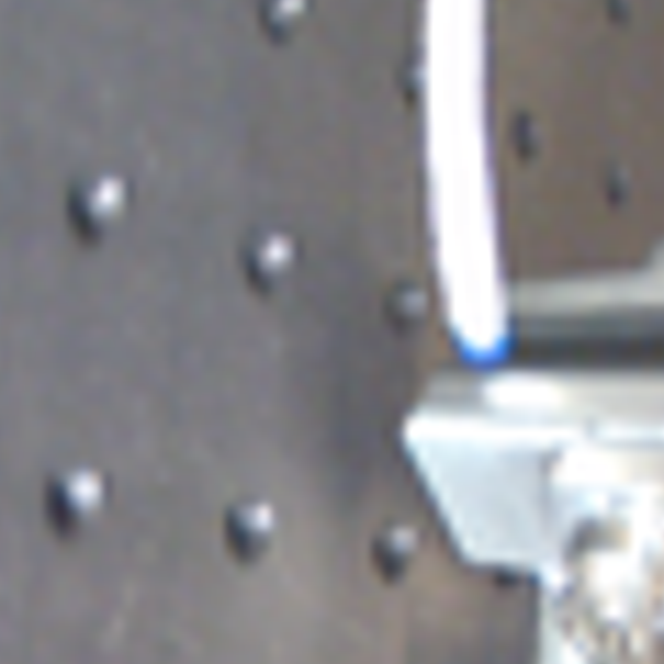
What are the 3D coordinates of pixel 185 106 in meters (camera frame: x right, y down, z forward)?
(-0.017, -0.020, 0.141)

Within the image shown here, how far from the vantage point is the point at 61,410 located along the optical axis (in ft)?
0.42

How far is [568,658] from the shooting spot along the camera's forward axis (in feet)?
0.60

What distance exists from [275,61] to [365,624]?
0.06 m

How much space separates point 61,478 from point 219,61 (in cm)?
4.3

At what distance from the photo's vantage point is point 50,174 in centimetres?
12.8

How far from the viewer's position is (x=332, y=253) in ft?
0.51

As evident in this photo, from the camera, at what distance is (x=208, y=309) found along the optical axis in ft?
0.47

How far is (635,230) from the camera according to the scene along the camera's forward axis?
204mm

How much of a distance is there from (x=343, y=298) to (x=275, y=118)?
0.065 feet

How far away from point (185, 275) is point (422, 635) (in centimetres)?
5.3

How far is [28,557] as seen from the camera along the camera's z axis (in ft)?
0.41

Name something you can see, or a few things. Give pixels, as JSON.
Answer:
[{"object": "cable", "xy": [467, 50]}]

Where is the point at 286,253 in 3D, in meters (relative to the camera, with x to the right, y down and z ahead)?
(-0.006, -0.007, 0.151)

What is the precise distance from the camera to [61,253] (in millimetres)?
129

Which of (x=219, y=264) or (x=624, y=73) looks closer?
(x=219, y=264)

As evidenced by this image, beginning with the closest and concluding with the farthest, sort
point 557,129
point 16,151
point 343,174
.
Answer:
point 16,151 → point 343,174 → point 557,129

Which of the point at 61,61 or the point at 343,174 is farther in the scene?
the point at 343,174
